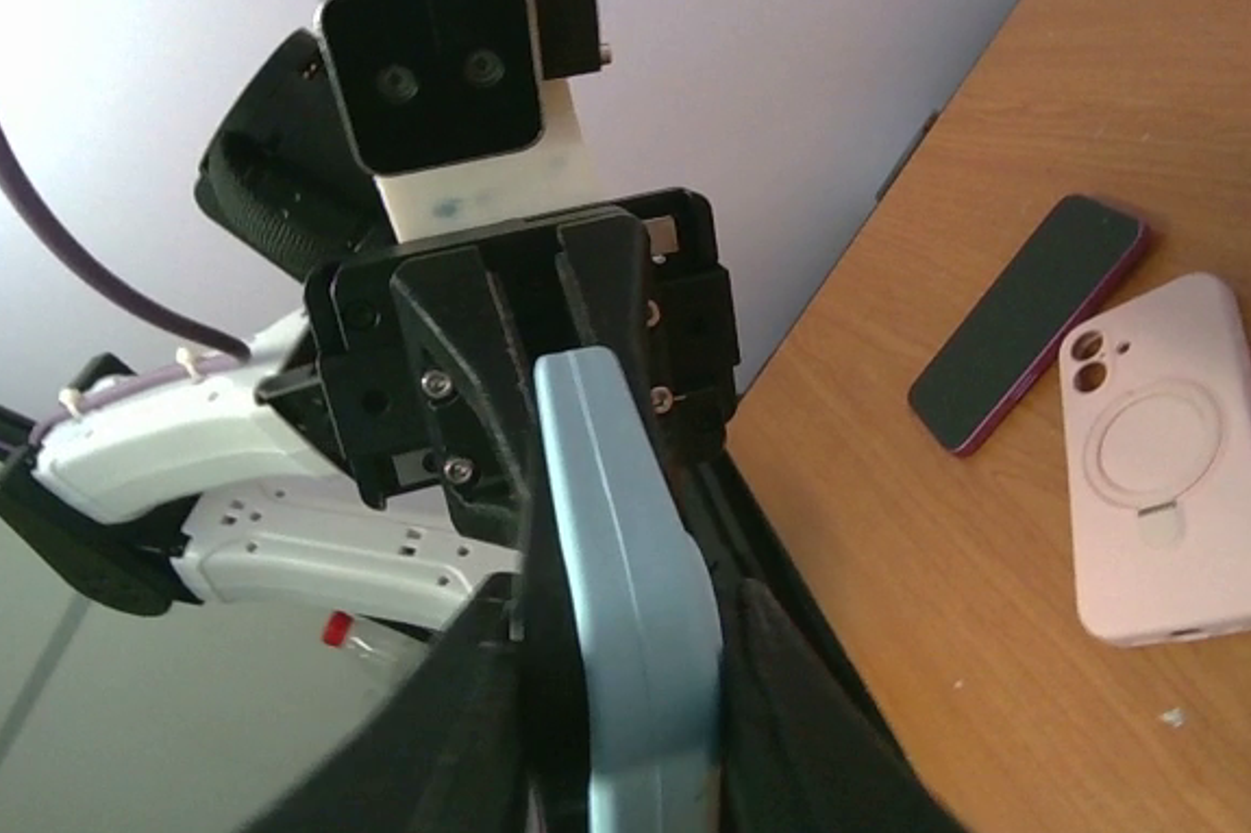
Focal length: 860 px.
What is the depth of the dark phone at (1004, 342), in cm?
43.0
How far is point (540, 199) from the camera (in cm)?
19.9
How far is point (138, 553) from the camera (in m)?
0.435
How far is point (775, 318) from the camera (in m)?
0.771
